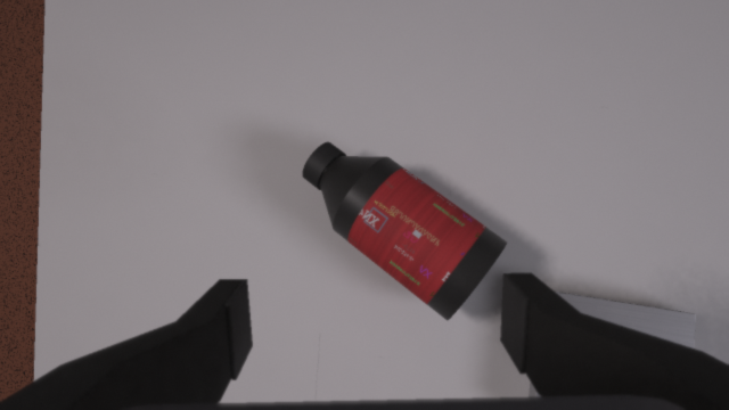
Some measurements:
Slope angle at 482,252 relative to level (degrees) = 29
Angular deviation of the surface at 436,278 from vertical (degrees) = 64
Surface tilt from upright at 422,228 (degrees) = 81
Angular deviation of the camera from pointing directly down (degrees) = 14
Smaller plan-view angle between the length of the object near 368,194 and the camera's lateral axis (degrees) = 38
